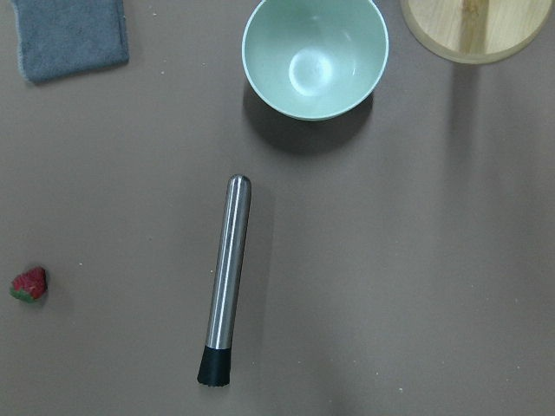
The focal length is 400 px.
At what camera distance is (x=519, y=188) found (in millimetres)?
394

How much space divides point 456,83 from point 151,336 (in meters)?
0.409

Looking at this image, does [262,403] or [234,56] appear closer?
[262,403]

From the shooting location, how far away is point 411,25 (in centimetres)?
41.1

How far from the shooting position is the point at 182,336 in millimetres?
416

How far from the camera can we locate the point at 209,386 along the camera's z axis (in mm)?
410

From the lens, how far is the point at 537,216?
0.390 m

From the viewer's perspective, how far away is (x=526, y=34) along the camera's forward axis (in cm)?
39.4

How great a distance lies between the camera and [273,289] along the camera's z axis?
1.347 feet

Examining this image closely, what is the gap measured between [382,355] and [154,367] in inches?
9.18

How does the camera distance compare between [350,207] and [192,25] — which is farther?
[192,25]

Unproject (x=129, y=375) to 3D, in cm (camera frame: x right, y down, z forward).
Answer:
(-15.5, 17.7, 41.8)

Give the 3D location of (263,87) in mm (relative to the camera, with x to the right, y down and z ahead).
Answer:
(-15, -114, 386)

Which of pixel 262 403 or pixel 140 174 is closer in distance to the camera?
pixel 262 403

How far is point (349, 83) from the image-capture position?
40.3 cm

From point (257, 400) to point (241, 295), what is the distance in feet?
0.347

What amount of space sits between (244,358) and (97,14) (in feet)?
1.325

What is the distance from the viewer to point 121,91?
44.2cm

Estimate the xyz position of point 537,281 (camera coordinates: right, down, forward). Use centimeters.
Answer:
(25.0, 7.2, 38.6)

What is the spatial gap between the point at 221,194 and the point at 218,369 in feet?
0.571

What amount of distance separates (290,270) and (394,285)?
0.104m
